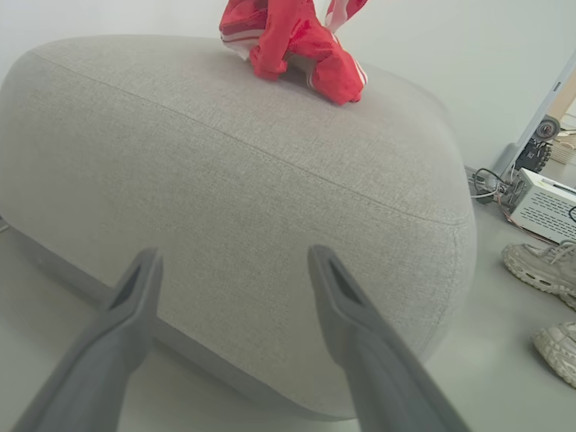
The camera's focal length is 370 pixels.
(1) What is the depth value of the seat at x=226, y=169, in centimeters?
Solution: 31.7 centimeters.
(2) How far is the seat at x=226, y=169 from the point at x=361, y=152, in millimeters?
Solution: 122 millimeters.
